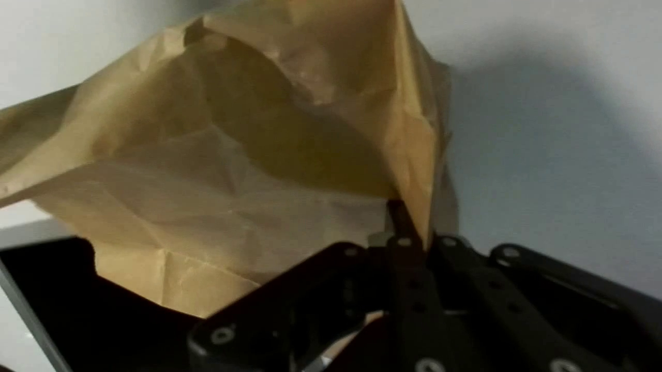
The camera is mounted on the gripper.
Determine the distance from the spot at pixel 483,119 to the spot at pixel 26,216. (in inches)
Around 13.8in.
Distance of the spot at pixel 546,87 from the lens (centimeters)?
Close to 16.6cm.
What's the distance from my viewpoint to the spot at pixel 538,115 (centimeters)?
Around 17.1cm.
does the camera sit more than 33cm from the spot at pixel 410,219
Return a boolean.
false
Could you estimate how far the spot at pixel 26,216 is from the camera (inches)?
The depth is 12.2in.
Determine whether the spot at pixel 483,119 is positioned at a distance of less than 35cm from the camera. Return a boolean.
true
